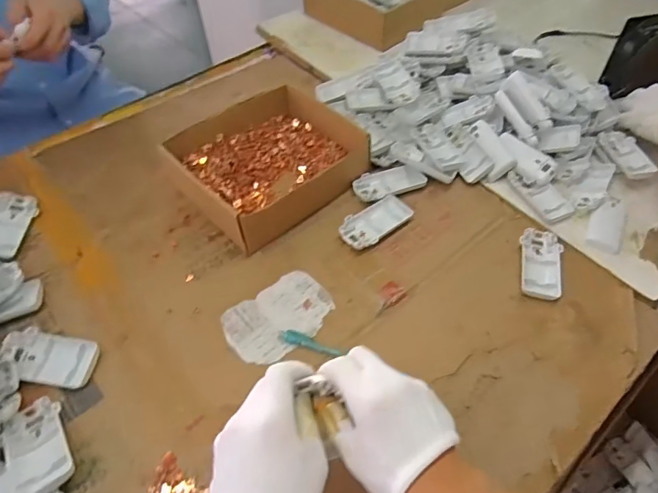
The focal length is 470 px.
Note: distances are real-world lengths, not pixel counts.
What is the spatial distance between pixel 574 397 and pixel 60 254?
589 mm

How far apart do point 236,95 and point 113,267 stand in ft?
1.212

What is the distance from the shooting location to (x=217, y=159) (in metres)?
0.639

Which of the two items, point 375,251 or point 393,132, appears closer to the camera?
point 375,251

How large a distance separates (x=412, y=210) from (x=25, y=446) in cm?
46.6

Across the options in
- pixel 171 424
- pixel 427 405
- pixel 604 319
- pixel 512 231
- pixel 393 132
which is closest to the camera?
pixel 427 405

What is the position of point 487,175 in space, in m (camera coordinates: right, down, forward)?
(0.217, -0.097, 0.634)

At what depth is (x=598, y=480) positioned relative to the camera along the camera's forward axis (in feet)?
2.211

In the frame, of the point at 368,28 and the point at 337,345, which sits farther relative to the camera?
the point at 368,28

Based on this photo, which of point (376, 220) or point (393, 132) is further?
point (393, 132)

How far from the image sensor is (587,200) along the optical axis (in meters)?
0.594

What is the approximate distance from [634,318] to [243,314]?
43.5 centimetres

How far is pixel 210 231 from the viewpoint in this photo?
0.602 meters

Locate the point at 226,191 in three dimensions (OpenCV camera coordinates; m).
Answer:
(-0.128, -0.070, 0.615)

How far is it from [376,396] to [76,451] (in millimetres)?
298

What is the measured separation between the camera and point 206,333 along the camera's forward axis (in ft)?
1.697

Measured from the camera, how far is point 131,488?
1.398 ft

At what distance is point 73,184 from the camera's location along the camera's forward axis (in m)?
0.657

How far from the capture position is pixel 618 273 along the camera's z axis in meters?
0.542

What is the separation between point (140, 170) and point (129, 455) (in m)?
0.377

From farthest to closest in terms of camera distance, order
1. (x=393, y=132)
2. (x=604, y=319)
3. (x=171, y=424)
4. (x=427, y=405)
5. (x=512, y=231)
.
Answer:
1. (x=393, y=132)
2. (x=512, y=231)
3. (x=604, y=319)
4. (x=171, y=424)
5. (x=427, y=405)

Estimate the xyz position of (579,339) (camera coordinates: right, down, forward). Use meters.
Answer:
(0.274, 0.101, 0.495)

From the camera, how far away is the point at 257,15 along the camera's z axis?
3.771ft
